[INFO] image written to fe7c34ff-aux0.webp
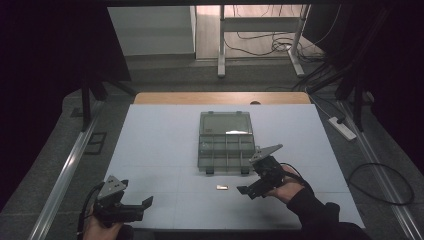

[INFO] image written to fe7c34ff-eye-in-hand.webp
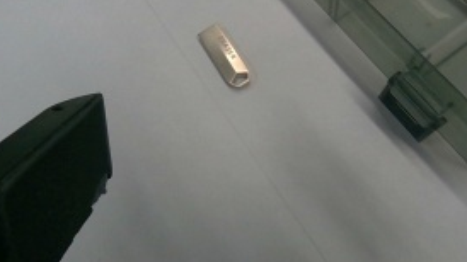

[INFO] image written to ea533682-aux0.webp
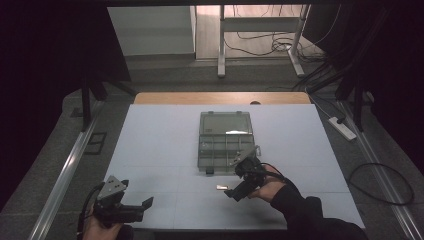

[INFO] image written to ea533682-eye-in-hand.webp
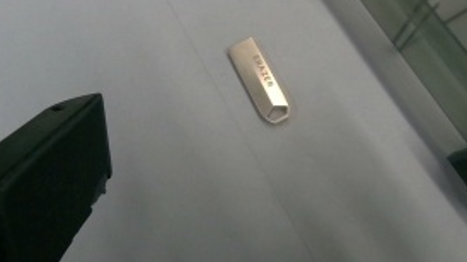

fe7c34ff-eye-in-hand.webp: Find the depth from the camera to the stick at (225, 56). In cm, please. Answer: 18.7
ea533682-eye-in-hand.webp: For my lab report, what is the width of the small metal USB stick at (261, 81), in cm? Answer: 1.3
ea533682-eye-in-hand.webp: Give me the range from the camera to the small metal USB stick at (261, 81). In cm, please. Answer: 15.5
